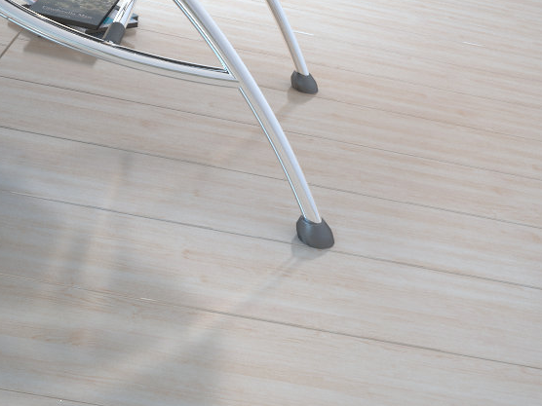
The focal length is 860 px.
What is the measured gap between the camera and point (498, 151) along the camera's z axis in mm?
2242

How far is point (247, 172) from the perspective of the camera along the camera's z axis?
1.85m

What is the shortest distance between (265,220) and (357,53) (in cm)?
114

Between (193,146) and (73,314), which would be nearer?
(73,314)

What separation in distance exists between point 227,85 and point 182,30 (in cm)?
108

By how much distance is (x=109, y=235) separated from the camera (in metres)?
1.54

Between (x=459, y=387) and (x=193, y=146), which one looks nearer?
(x=459, y=387)

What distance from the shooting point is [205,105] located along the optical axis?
2.11m

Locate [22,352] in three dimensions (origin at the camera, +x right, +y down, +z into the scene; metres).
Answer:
(-0.36, 0.22, 1.24)

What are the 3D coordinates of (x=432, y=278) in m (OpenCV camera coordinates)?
(0.31, 0.14, 1.64)

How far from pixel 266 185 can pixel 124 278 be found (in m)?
0.48

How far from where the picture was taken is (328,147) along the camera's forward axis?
80.6 inches

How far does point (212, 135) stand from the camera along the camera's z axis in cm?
197

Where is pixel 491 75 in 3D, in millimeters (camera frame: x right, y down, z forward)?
(706, -409, 2767)

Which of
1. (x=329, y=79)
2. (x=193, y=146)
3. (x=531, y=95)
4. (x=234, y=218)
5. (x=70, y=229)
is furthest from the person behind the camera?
(x=531, y=95)

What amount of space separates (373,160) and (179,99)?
0.49m

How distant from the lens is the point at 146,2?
8.81ft

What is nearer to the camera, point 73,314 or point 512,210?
point 73,314

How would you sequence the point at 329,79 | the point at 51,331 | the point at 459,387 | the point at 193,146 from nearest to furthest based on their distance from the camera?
1. the point at 51,331
2. the point at 459,387
3. the point at 193,146
4. the point at 329,79

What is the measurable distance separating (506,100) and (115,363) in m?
1.71

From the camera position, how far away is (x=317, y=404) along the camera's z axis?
1278 mm

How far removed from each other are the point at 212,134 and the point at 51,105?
14.6 inches

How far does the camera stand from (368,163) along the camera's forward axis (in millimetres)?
2022
